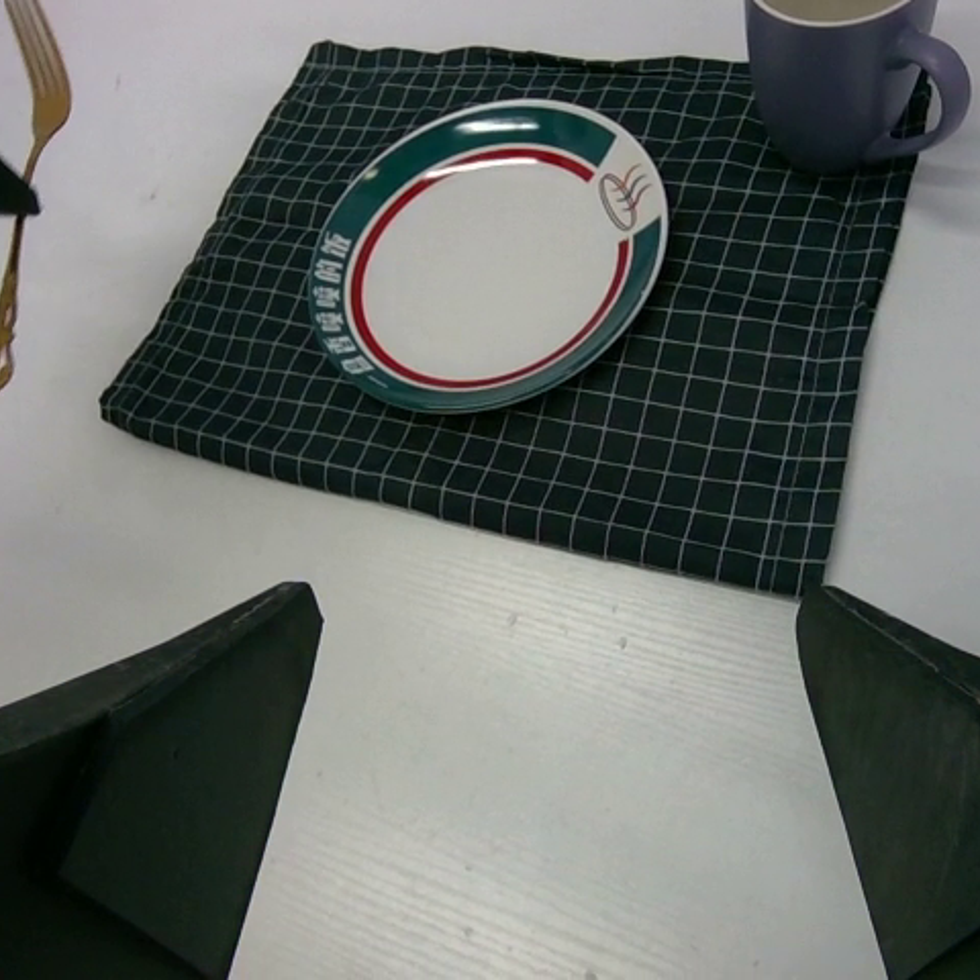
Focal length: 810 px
(1) For a narrow frame that holds only half the photo, left or right, which half should go in so the purple mug is included?
Solution: right
(2) Where would you grab the dark checked cloth seen at 689,458, its left or right side, to pull it out toward the nearest side edge of the image?
Solution: right
(3) Suppose the purple mug gets flicked horizontally so it leaves the picture as soon as possible. Does it go left or right?
Solution: right
